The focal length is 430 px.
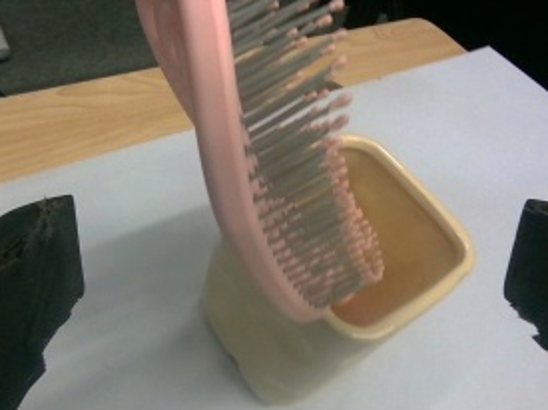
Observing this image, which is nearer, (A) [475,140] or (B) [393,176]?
(B) [393,176]

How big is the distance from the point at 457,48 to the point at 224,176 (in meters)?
0.561

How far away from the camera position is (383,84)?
429mm

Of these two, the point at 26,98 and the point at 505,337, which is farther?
the point at 26,98

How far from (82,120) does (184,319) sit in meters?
0.186

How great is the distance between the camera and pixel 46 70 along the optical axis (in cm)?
116.9

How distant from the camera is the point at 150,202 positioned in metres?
0.282

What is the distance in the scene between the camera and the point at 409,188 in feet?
0.635

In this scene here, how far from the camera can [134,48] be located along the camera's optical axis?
4.300ft

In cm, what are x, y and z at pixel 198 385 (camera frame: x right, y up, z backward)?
(-4.0, -9.4, -22.4)

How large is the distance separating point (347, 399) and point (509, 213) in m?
0.221

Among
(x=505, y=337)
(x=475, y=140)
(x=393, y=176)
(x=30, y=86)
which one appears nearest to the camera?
(x=393, y=176)

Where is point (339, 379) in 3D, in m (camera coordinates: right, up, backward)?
(0.037, -0.098, -0.247)

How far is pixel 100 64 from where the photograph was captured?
123.5cm

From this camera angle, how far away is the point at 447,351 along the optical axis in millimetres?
275

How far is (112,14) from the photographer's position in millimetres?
1378

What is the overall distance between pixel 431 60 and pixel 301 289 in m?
0.479

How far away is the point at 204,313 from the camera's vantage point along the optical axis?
0.810ft

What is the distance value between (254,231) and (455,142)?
367 mm

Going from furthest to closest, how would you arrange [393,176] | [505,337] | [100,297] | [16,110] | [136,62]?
[136,62]
[16,110]
[505,337]
[100,297]
[393,176]

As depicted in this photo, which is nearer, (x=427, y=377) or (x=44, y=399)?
(x=44, y=399)

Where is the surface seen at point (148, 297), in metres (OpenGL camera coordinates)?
(-0.072, -0.053, -0.244)

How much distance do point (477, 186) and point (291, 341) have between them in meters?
0.274
